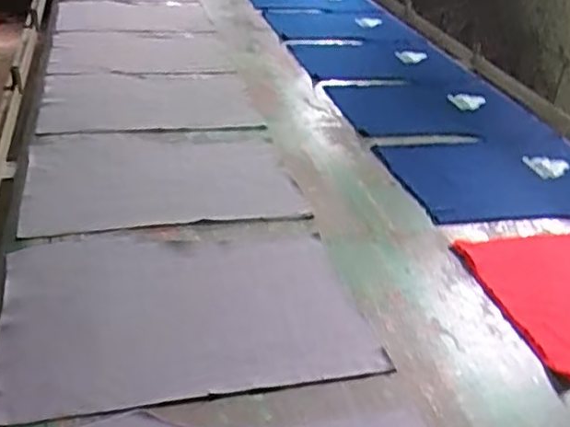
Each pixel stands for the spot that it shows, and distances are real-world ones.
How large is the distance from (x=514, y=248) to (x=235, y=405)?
1.862ft

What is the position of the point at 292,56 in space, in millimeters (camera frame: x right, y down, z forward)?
(21, -447, 1795)

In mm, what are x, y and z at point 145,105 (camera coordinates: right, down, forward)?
(-322, -251, 1458)

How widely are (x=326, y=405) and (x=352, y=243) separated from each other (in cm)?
33.7

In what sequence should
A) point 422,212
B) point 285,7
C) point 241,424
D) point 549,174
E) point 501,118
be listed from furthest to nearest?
point 285,7, point 501,118, point 549,174, point 422,212, point 241,424

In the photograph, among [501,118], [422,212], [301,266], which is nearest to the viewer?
[301,266]

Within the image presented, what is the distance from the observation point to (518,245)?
3.487 ft

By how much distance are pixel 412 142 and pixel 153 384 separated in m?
0.829

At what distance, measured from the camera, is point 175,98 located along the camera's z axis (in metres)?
1.501

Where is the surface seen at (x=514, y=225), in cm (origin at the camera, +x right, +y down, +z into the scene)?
(40.0, 2.2, 110.4)

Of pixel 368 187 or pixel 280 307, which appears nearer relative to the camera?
pixel 280 307

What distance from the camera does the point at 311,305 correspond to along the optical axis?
878mm

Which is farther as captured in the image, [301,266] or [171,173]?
[171,173]

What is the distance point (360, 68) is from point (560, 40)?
32.44 inches

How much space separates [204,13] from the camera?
204.9cm

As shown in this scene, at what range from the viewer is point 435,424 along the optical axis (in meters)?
0.730

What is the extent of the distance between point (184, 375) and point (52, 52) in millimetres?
1234

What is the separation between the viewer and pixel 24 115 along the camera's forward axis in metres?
1.385

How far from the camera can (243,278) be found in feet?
3.034

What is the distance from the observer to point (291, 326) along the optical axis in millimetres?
839

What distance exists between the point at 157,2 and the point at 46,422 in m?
1.789

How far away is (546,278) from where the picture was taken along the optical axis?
0.983 m

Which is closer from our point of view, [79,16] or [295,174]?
[295,174]
